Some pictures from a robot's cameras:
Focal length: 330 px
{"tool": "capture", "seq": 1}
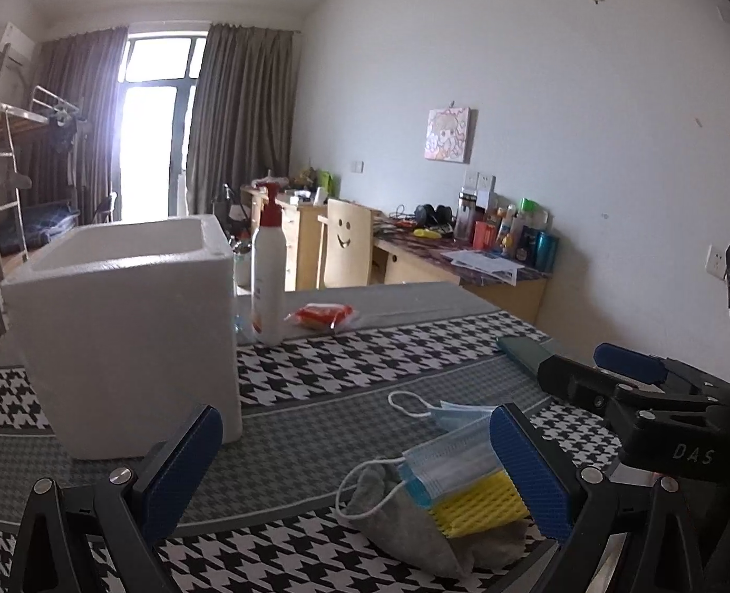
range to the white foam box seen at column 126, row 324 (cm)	16.2
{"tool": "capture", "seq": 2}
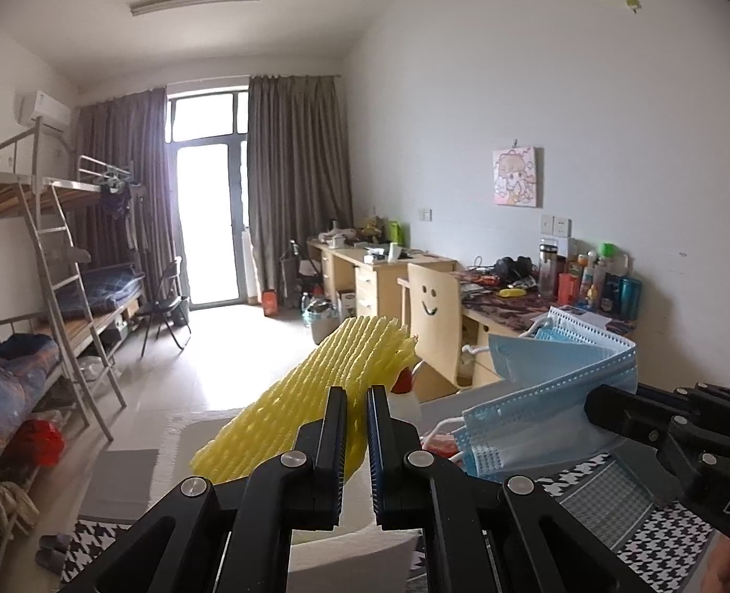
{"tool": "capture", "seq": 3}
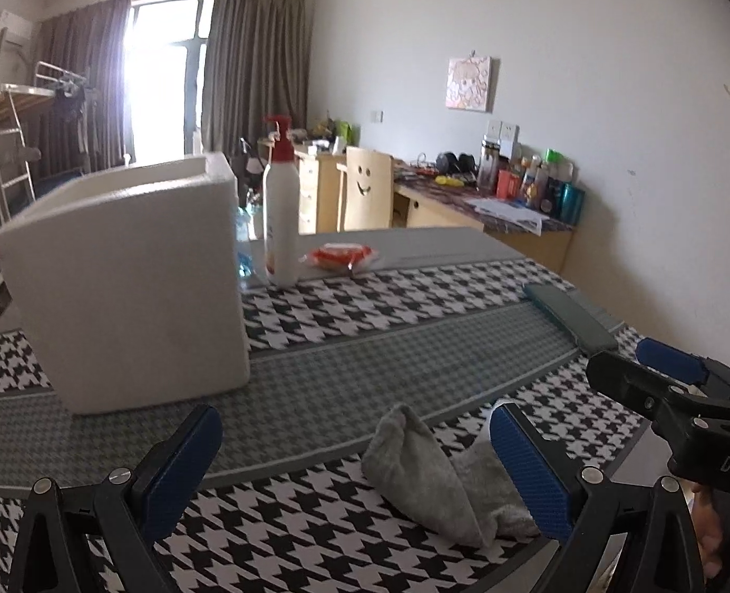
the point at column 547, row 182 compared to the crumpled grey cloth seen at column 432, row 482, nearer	crumpled grey cloth seen at column 432, row 482
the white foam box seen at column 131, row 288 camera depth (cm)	15.9
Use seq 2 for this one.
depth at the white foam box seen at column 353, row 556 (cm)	13.7
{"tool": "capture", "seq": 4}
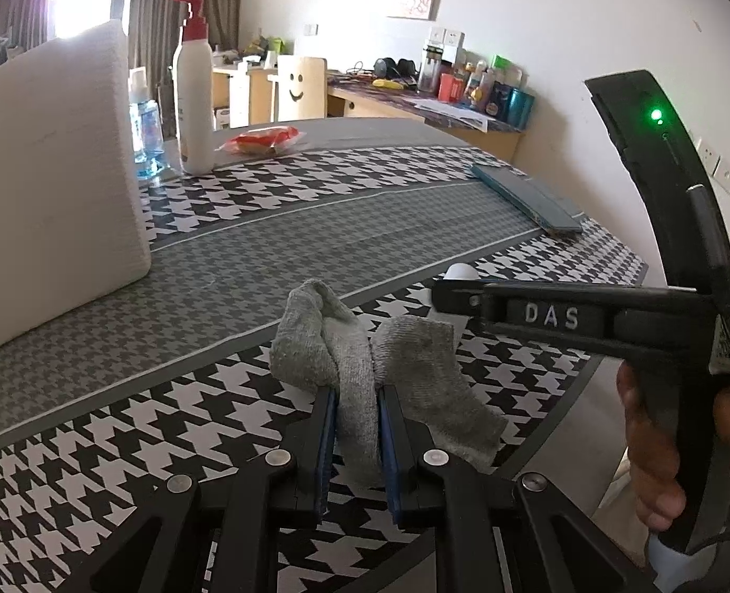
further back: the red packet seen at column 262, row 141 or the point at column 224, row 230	red packet seen at column 262, row 141
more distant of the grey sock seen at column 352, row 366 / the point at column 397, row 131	point at column 397, row 131
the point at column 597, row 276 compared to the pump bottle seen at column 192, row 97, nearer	pump bottle seen at column 192, row 97
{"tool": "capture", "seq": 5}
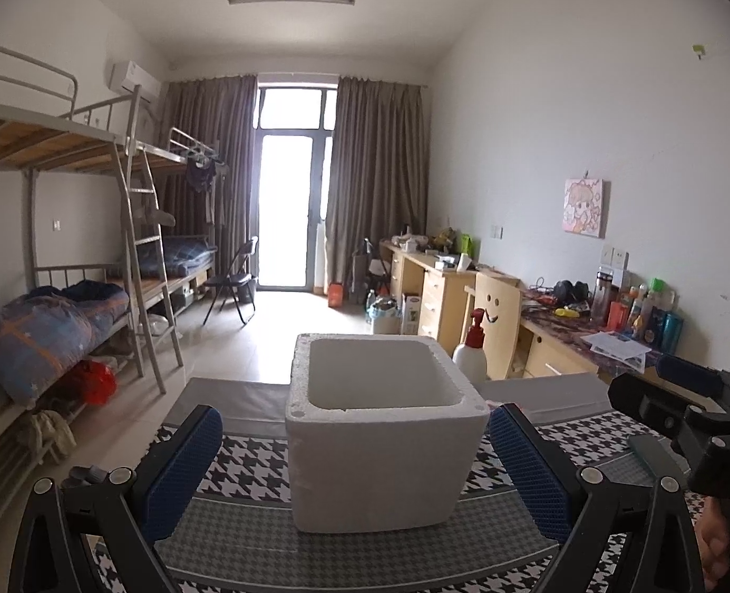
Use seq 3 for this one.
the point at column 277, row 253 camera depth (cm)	36.3
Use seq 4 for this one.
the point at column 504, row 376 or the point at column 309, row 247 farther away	point at column 309, row 247
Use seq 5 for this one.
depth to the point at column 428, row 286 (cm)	219.7
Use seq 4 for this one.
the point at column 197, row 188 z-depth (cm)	27.0
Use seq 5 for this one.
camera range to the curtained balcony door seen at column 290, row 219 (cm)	381.6
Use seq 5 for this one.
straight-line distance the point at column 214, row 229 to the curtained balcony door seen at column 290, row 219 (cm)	92.5
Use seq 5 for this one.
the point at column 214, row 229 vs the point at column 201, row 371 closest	point at column 201, row 371
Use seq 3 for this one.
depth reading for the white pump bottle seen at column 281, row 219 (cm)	34.6
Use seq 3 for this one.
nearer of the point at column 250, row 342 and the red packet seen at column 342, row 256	point at column 250, row 342
